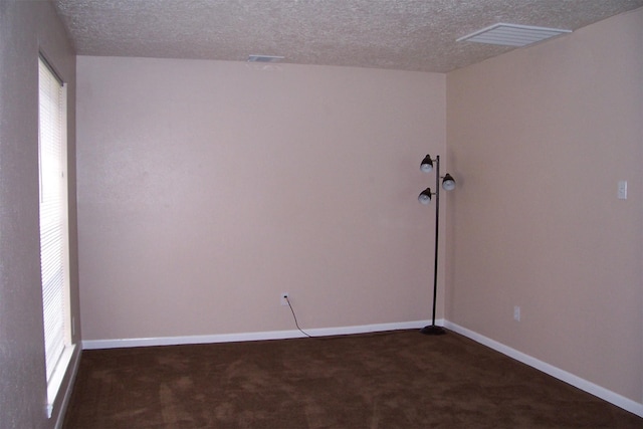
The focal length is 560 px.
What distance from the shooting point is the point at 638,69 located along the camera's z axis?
3.41m

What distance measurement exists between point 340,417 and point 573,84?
275 centimetres

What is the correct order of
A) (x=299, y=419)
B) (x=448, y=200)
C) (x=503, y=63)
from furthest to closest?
(x=448, y=200)
(x=503, y=63)
(x=299, y=419)

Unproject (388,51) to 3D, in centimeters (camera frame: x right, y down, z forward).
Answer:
(55, -133, 457)

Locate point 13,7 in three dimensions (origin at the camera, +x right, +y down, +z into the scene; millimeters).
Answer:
(-1187, -798, 2158)

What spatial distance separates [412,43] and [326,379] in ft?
8.55

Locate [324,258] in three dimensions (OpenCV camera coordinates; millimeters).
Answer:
(24, 414, 5242)

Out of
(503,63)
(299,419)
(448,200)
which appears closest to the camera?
(299,419)

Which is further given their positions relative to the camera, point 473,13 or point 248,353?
point 248,353

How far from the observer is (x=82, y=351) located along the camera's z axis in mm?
4684

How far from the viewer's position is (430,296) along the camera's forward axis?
18.2 ft

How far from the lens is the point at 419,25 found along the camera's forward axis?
3.79m

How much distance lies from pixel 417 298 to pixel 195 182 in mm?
2418

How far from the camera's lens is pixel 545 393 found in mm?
3766

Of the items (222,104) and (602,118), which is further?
(222,104)

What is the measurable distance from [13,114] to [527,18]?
303 centimetres

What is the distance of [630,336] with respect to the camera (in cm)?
349

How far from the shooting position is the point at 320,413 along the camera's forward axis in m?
3.46

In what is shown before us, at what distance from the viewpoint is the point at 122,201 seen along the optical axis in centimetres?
477

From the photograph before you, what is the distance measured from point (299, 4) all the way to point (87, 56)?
2244 mm

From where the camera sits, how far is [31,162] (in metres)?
2.47

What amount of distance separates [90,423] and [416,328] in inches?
125

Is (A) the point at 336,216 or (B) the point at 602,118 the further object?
(A) the point at 336,216
